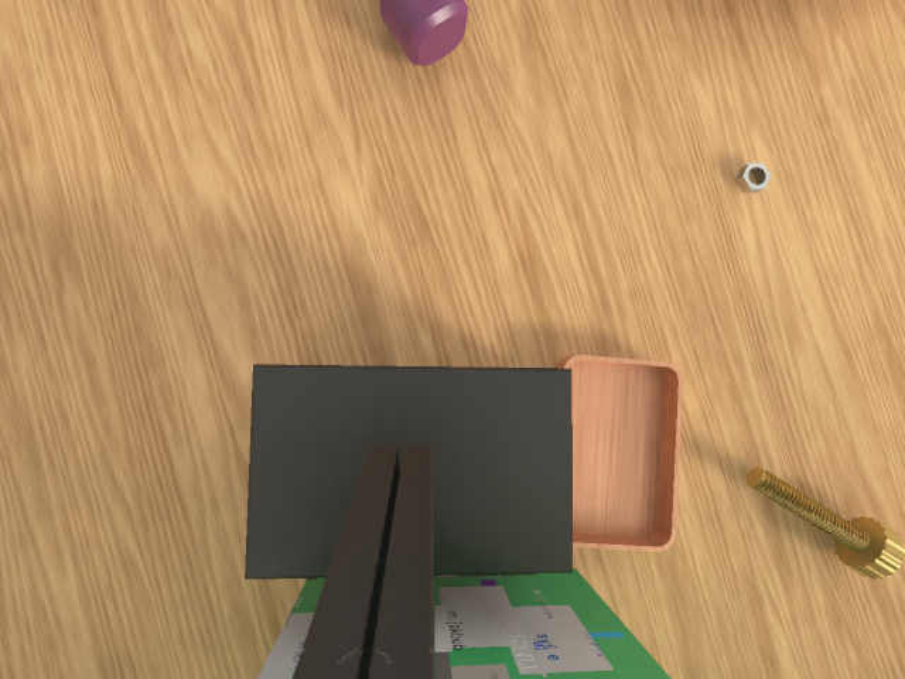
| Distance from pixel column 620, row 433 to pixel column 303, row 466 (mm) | 113 |
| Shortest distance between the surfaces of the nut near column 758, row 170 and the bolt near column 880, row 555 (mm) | 101 |
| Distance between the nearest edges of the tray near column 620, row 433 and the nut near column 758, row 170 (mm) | 74 |
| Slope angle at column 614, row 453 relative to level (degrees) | 0 |
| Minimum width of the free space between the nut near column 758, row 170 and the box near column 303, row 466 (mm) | 108 |
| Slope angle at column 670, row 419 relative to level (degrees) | 88 |
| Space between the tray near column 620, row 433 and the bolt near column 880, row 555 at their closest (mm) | 27 |
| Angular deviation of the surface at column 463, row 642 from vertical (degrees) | 0 |
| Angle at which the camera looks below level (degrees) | 84 |
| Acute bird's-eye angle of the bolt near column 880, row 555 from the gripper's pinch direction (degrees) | 32 |
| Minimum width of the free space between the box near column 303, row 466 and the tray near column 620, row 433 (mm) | 7 |
